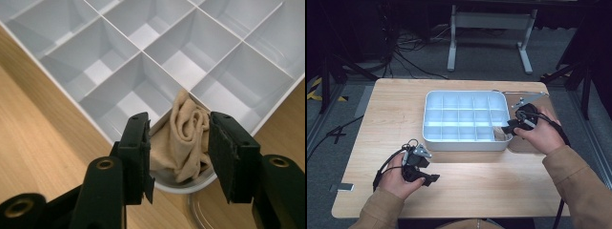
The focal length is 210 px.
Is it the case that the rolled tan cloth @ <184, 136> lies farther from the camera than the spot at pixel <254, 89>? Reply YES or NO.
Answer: NO
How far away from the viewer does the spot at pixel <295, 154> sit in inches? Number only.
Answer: 8.5
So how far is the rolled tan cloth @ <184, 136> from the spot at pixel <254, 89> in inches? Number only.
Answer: 5.0
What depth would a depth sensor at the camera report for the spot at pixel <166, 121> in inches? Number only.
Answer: 7.3
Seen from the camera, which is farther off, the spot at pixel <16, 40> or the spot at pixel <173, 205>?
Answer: spot at pixel <173, 205>
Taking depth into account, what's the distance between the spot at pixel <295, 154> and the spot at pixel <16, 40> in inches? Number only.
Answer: 11.5
